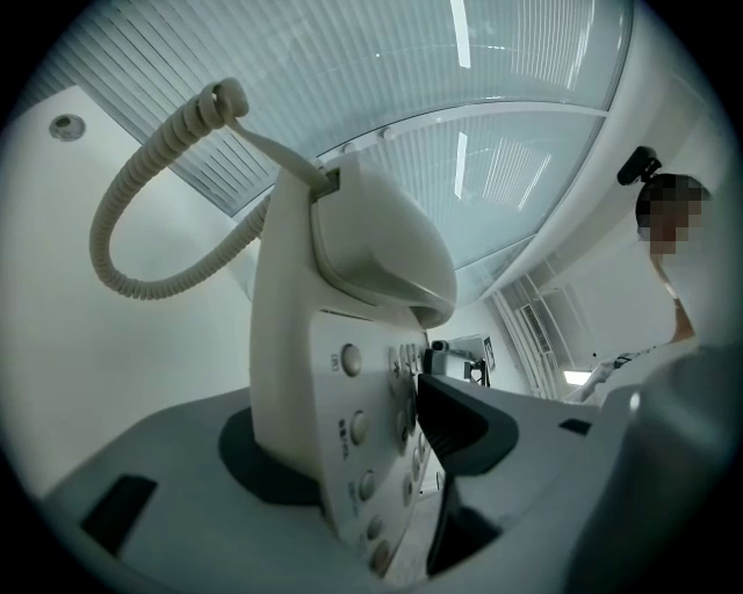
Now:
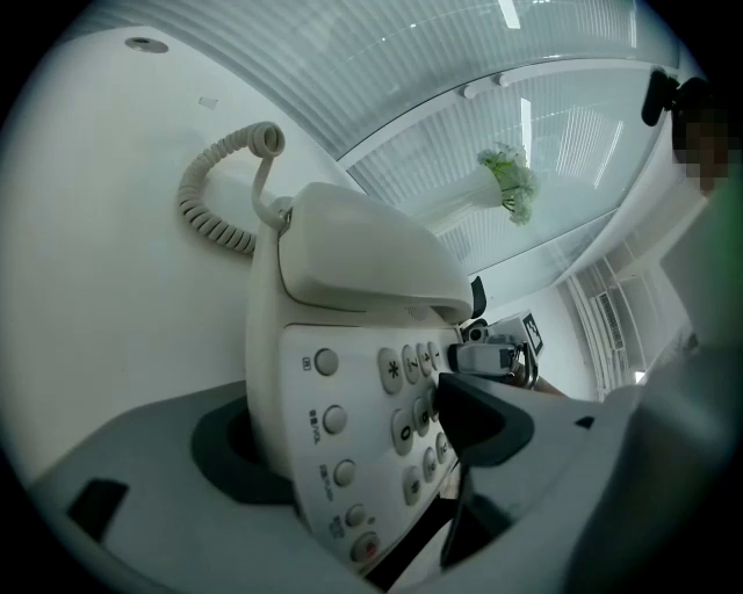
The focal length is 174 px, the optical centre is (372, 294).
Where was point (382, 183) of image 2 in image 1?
hidden
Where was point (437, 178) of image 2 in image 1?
hidden
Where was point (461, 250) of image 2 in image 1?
hidden
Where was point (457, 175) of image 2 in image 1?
hidden
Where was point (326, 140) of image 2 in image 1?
[225, 196]
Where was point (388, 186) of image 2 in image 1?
hidden
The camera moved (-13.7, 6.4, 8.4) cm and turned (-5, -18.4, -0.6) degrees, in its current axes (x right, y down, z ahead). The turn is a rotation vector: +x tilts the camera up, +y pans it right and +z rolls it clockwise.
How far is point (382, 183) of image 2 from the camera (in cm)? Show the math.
Same point in image 1: hidden, so can't triangulate
Estimated depth ≈ 44.0 cm
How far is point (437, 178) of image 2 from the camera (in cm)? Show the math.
Same point in image 1: hidden, so can't triangulate
Estimated depth ≈ 44.0 cm
